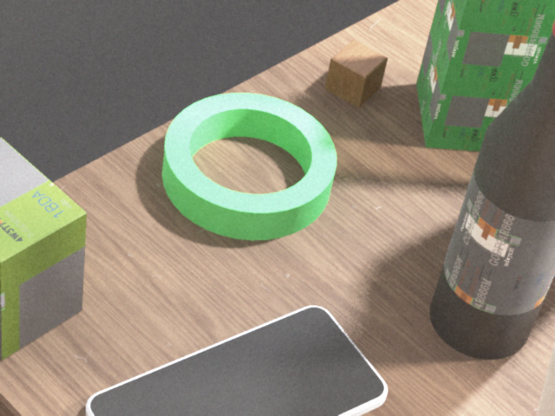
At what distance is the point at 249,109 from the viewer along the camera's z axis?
0.89 metres

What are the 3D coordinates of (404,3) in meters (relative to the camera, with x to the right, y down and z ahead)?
(0.093, -0.149, 1.029)

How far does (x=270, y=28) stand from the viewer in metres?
2.11

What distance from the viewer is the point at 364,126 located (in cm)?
93.0

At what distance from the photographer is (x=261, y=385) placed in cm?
76.0

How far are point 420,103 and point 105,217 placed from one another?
239 mm

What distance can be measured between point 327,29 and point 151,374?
1.43 m

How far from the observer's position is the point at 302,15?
214.3 centimetres

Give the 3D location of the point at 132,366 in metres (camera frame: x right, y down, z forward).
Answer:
(-0.079, 0.086, 0.768)

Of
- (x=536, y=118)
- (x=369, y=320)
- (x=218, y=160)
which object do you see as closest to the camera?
(x=536, y=118)

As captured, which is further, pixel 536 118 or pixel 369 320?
pixel 369 320

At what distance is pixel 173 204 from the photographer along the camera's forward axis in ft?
2.81

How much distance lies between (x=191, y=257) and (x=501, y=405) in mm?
199

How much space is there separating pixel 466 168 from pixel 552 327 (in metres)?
0.14

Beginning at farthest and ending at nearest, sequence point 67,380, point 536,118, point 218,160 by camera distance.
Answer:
point 218,160, point 67,380, point 536,118

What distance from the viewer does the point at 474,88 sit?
2.907ft

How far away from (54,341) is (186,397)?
0.08m

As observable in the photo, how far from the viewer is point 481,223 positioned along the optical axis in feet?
2.43

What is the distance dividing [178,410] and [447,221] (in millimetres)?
231

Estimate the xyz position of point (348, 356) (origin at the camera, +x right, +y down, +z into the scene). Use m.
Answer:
(0.039, 0.083, 0.781)

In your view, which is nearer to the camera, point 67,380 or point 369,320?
point 67,380

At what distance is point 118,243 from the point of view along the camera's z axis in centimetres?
82.9

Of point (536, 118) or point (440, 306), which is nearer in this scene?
point (536, 118)
